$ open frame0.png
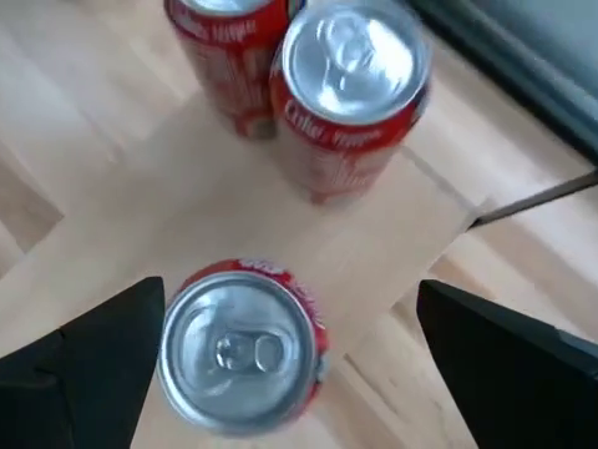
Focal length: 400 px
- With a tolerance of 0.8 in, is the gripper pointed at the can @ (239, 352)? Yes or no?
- No
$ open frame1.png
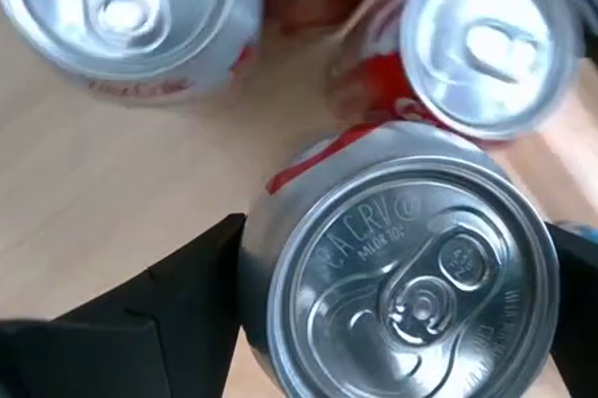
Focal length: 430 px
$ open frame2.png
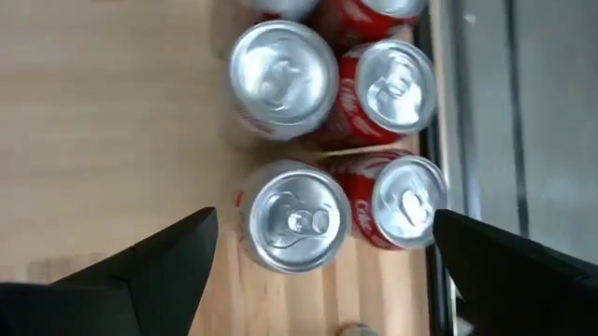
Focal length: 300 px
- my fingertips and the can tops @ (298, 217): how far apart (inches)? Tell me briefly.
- Looks like 2.0 in.
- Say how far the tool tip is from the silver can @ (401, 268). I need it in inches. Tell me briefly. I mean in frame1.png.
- Looks like 1.2 in.
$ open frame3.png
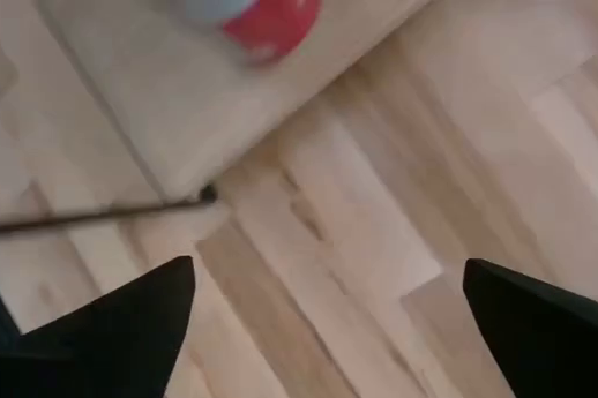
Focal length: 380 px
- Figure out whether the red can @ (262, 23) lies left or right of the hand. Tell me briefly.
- Left!
